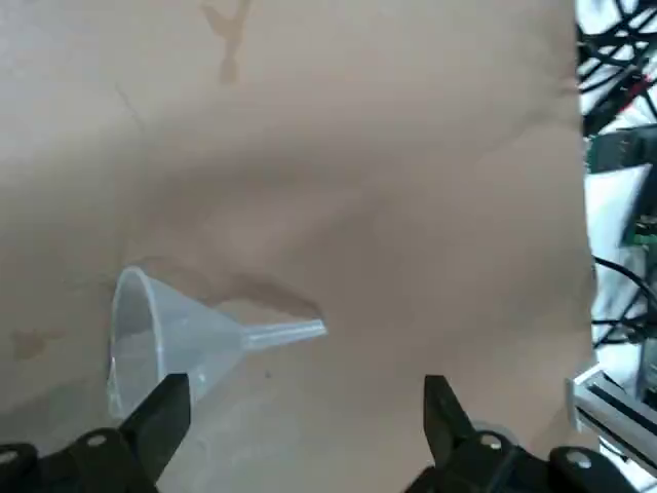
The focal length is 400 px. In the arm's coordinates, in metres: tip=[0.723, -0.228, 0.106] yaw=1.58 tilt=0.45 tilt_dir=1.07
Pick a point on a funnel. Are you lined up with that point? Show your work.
Funnel: at (165, 333)
Going straight down, the gripper lands at: (253, 280)
Error right in the image: about -0.055 m
Error up in the image: about -0.024 m
Image right, in the arm's axes = (cos(yaw), sin(yaw)) = (cos(1.58), sin(1.58)) = (-0.009, 1.000)
Image up, in the arm's axes = (-sin(yaw), cos(yaw)) = (-1.000, -0.009)
Move = error right * image right + error up * image up = -0.055 * (-0.009, 1.000) + (-0.024) * (-1.000, -0.009) = (0.024, -0.055) m
New position = tip + move = (0.723, -0.228) + (0.024, -0.055) = (0.747, -0.283) m
Distance to move = sqrt(0.024^2 + (-0.055)^2) = 0.060 m
Lined up (within 0.02 m)? 0.060 >= 0.02, so no
